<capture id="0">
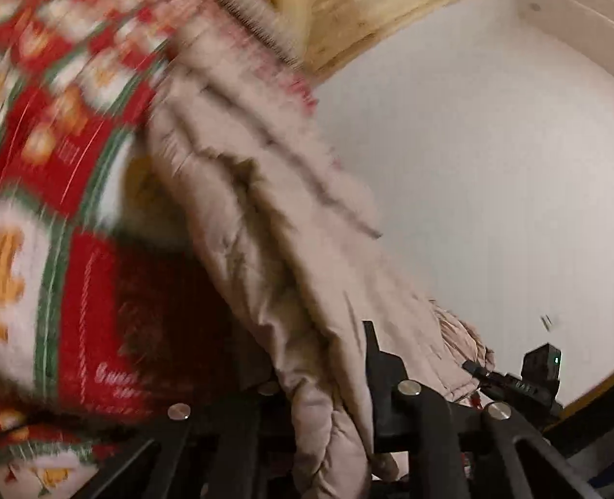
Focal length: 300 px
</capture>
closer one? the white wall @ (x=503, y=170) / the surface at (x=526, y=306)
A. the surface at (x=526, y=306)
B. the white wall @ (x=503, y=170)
A.

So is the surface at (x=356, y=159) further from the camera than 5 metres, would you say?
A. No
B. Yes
A.

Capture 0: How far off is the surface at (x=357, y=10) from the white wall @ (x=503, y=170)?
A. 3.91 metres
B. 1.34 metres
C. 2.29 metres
B.

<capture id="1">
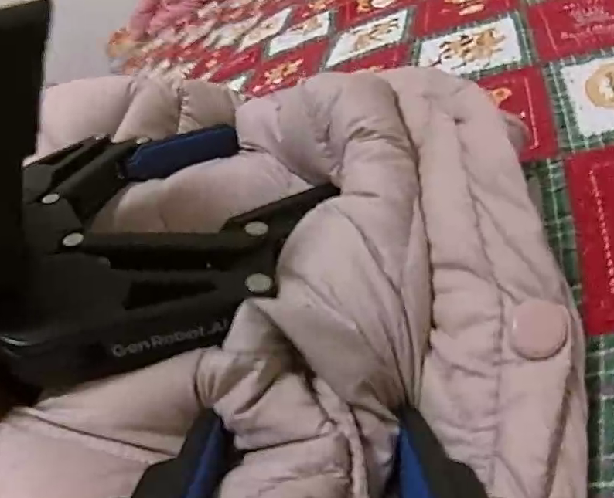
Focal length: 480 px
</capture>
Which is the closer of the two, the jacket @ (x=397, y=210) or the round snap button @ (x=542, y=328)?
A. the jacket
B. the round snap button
B.

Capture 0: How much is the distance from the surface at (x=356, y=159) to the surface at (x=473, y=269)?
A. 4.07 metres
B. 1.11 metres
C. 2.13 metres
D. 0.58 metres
B.

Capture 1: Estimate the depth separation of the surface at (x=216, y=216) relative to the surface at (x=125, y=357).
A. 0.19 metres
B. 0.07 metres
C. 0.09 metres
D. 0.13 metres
B.

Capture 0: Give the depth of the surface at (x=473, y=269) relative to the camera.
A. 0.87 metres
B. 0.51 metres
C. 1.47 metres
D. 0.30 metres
C.

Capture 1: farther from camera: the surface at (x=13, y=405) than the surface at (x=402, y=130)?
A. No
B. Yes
A.

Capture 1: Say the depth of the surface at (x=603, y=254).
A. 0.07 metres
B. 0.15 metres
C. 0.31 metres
B.

